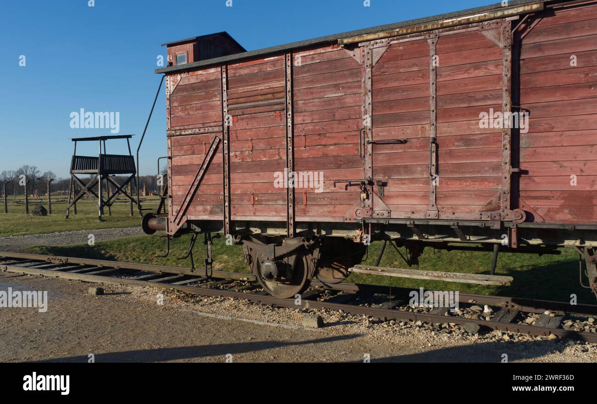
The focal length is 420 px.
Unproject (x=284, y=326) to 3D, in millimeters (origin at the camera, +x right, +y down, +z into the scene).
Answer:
(-230, 1976, 6691)

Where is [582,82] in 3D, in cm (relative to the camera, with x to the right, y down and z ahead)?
(377, -158, 559)

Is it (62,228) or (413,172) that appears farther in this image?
(62,228)

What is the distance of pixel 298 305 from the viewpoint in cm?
788

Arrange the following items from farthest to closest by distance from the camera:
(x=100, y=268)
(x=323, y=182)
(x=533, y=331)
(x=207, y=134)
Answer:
(x=100, y=268) > (x=207, y=134) > (x=323, y=182) > (x=533, y=331)

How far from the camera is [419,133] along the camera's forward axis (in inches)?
261

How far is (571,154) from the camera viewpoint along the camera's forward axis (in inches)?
221

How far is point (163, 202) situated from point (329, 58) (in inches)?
206

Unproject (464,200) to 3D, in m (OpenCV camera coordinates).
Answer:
(2.48, -0.02, 6.29)

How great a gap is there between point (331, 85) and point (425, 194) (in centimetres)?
252

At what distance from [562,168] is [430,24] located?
9.35 feet

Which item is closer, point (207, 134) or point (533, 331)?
point (533, 331)

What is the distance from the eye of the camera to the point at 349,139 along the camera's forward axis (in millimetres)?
7199

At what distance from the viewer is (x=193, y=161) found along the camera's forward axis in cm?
903

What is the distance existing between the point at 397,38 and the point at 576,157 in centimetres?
317

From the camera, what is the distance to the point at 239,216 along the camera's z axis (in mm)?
8438

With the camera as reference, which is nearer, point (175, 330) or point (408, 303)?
point (175, 330)

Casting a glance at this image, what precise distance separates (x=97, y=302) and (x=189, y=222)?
2.43 meters

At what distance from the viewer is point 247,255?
8867 mm

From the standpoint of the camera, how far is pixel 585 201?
5.57 m

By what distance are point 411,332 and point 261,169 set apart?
3.96 metres

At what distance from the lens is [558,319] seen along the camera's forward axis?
663 cm

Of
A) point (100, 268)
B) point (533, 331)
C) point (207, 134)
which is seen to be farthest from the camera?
point (100, 268)
